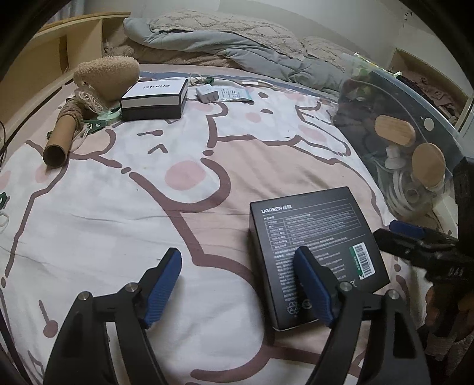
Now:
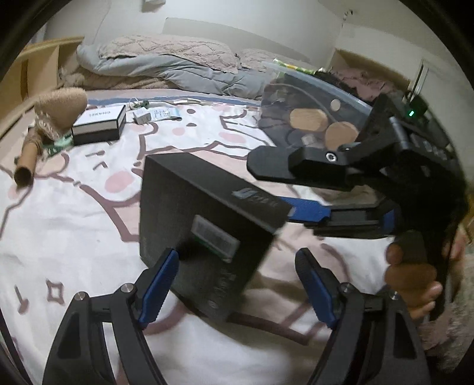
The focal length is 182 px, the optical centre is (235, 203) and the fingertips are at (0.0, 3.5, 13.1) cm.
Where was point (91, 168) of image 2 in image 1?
[145, 152]
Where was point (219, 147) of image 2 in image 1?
[301, 144]
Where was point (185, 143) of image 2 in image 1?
[263, 133]
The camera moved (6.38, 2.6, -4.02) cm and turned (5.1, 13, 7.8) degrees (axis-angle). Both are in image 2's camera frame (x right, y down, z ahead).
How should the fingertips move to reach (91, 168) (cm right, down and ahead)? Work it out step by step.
Match in image 1: (145, 152)
Lens distortion: too large to triangulate
Estimated depth ≈ 22.4 cm
Right of the camera ≈ -23.4 cm
Down from the camera ≈ -5.6 cm
Offset = (right, down, depth) − fingertips = (-23.4, -5.6, 22.4) − (0.0, 3.5, 13.1) = (-23.4, -9.1, 9.3) cm
Would closing now pinch that exact spot? no
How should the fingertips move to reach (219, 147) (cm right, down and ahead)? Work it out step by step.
Match in image 1: (301, 144)
Lens distortion: too large to triangulate
Estimated depth ≈ 34.5 cm
Right of the camera ≈ -3.2 cm
Down from the camera ≈ -10.9 cm
Offset = (right, down, depth) − fingertips = (-3.2, -10.9, 34.5) − (0.0, 3.5, 13.1) = (-3.2, -14.4, 21.4) cm
Would closing now pinch that exact spot? no
